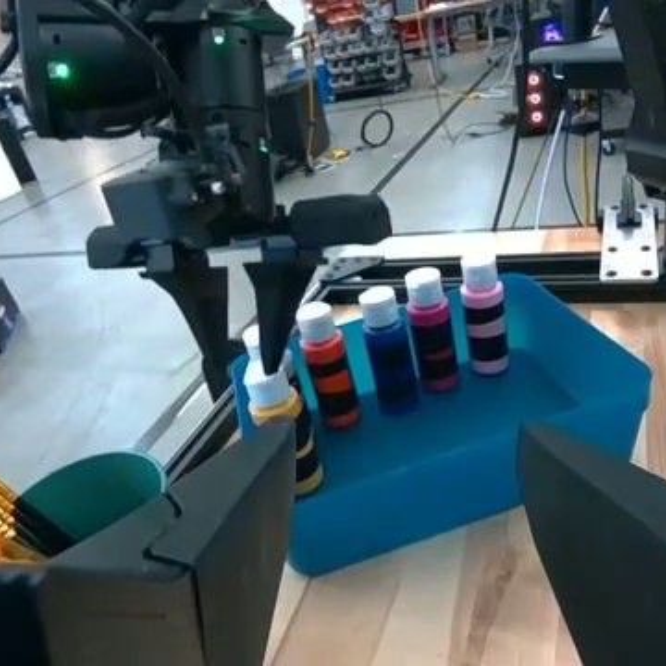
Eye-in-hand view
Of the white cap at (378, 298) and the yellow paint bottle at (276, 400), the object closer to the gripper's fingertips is the yellow paint bottle.
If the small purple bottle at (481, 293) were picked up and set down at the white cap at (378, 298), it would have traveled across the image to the left.
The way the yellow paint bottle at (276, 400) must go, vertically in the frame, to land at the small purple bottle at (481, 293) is up.
